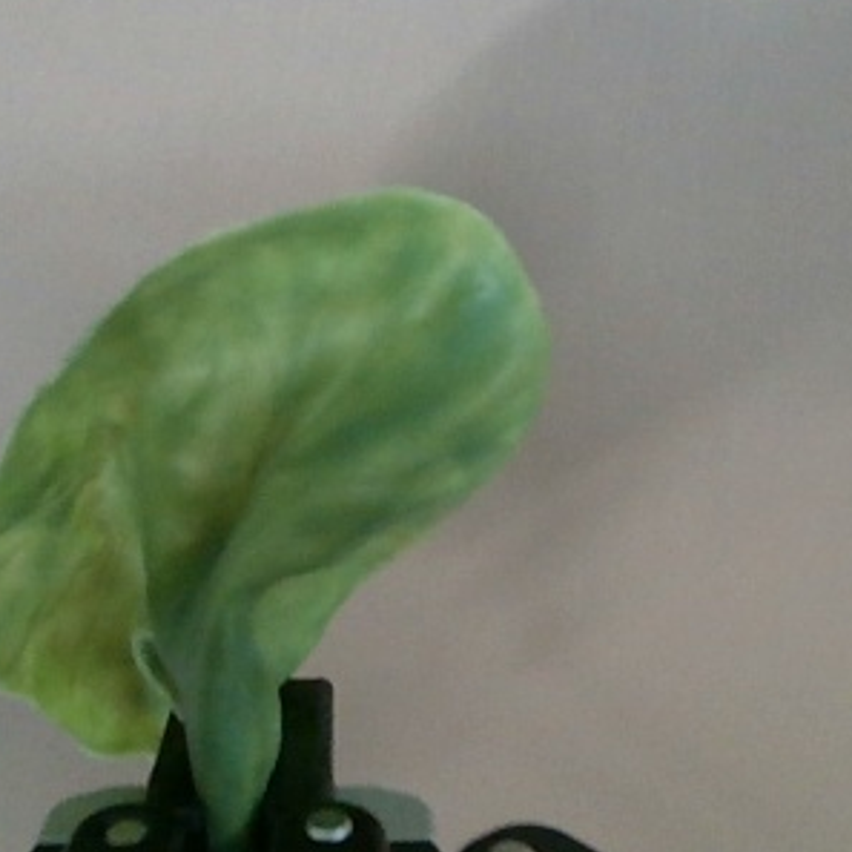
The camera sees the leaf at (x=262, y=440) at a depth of 14.0 cm.
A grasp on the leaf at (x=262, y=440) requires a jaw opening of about 4.9 cm.
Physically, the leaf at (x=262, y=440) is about 9.0 cm in length.
